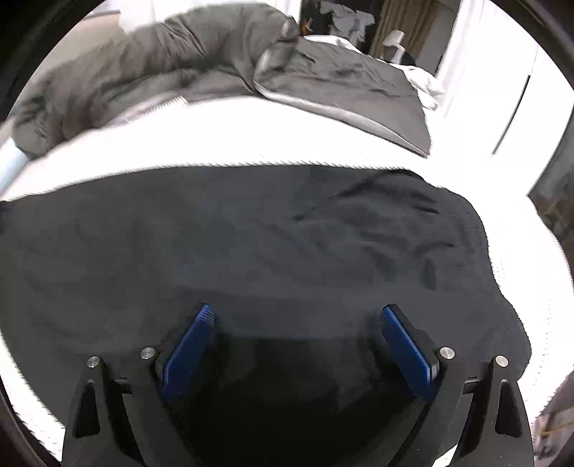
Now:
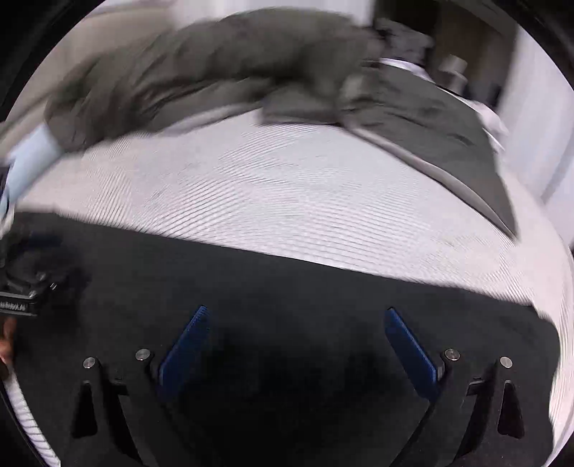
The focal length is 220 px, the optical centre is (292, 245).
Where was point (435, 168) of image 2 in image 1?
[335, 109]
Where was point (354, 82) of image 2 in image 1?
[267, 57]
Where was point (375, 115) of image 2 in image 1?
[287, 80]
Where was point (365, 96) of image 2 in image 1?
[278, 66]
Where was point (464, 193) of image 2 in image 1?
[365, 124]
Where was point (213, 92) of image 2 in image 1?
[150, 85]
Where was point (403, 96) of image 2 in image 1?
[319, 63]
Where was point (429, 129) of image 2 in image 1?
[343, 85]
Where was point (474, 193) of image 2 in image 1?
[377, 123]
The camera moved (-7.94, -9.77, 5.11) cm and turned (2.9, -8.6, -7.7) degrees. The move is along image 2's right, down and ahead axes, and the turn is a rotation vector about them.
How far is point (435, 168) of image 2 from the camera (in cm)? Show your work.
Match in image 1: (335, 109)
Lens distortion: too large to triangulate
Estimated depth ≈ 31.2 cm
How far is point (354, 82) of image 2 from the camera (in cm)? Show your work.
Match in image 1: (267, 57)
Lens distortion: too large to triangulate
Estimated depth ≈ 43.3 cm
